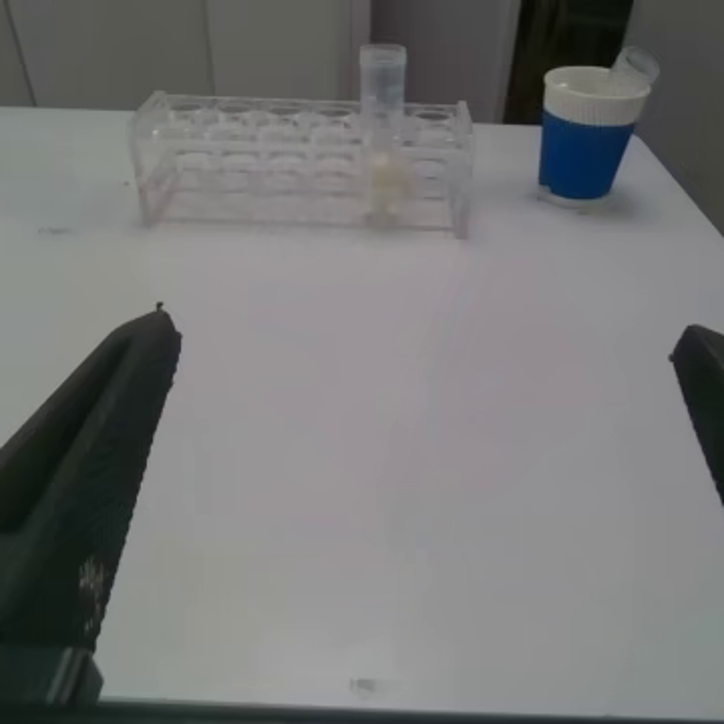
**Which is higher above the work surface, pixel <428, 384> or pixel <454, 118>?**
pixel <454, 118>

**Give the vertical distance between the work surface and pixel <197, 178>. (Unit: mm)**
~19 mm

